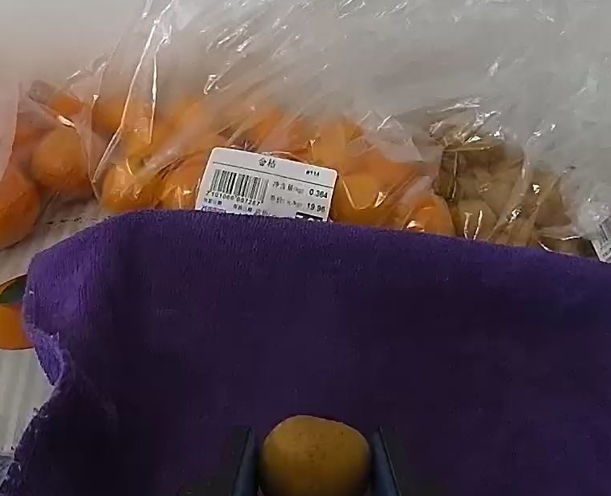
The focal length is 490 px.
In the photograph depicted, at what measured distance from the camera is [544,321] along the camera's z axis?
0.633 feet

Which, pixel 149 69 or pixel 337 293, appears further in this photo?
pixel 149 69

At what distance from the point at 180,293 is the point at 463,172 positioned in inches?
6.08

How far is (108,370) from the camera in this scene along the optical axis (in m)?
0.136

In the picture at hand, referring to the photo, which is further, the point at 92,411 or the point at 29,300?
the point at 29,300

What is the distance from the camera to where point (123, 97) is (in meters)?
0.212

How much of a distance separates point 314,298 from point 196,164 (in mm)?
82

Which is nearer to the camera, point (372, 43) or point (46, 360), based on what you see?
point (46, 360)

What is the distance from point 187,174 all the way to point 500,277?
0.453 feet

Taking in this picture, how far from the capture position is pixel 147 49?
0.673ft

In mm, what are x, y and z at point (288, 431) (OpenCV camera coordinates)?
(-4, 42, 107)

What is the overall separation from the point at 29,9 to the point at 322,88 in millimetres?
174

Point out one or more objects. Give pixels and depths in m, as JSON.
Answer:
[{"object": "dull yellow-brown kumquat", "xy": [315, 467], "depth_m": 0.099}, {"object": "purple towel", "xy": [401, 338], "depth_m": 0.182}]

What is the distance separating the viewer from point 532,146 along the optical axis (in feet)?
0.769

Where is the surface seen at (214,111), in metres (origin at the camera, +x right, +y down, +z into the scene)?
(-0.042, -0.064, 0.218)

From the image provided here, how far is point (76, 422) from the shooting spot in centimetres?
11.0

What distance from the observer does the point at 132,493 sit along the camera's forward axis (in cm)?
12.7

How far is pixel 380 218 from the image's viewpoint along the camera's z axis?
0.207m
